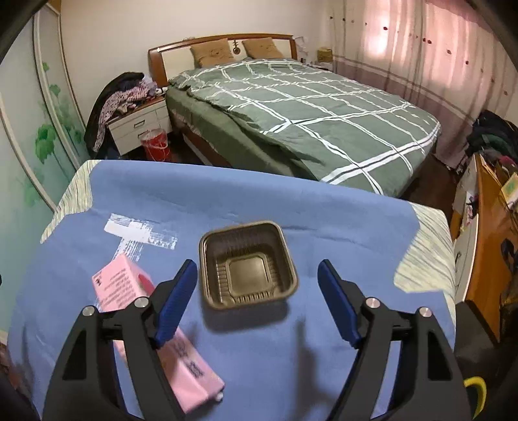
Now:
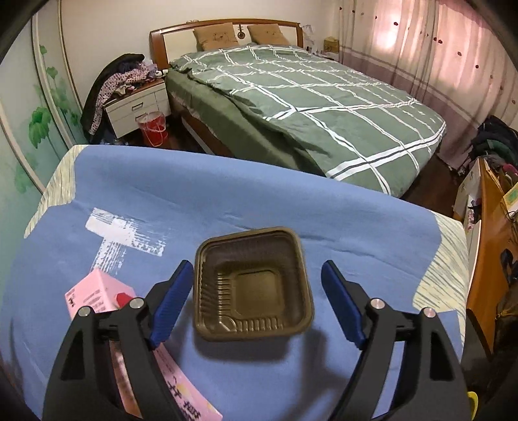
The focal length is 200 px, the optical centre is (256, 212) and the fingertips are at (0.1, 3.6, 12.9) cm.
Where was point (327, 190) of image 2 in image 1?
[312, 190]
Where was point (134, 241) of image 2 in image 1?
[150, 238]
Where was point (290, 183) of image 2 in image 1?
[280, 186]
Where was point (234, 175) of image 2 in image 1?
[232, 182]
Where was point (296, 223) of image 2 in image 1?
[284, 217]
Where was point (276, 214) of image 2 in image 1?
[268, 211]
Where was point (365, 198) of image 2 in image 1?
[344, 195]
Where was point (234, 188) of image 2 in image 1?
[232, 192]
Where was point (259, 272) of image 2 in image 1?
[249, 258]
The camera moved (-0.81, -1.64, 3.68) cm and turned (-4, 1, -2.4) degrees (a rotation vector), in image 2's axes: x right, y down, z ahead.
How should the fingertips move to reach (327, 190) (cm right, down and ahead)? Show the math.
Match in image 1: (312, 190)
Lens distortion: too large to triangulate
Depth ~ 16.7 cm
Right of the camera ~ 6.3 cm
Down from the camera ~ -1.9 cm
From the fingertips = (right, down, depth) - fingertips = (6.3, -1.9, 16.7) - (0.1, 3.6, 12.9) = (6.2, -5.5, 3.8) cm
Between the fingers? no
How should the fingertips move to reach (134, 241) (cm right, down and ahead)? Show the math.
Match in image 1: (150, 238)
Lens distortion: large, but it has little effect on this depth
Corrected for the turn = (150, 238) rotated by (4, -1, 2.4) degrees = (145, 220)
Shift in y = 220 - 241 = -21 px
Pixels from centre = 220 - 212 = 8 px
Depth = (focal length * move down - pixels from centre * move ahead) / shift = (200 * (-1.64) - 8 * 3.68) / (-21) = (-328 - 29.44) / (-21) = -357.44 / (-21) = 17.0 cm
Right of the camera ~ -12.1 cm
Down from the camera ~ 2.9 cm
From the fingertips = (right, down, depth) - fingertips = (-12.1, 2.9, 17.0) - (0.1, 3.6, 12.9) = (-12.2, -0.7, 4.1) cm
Between the fingers? no
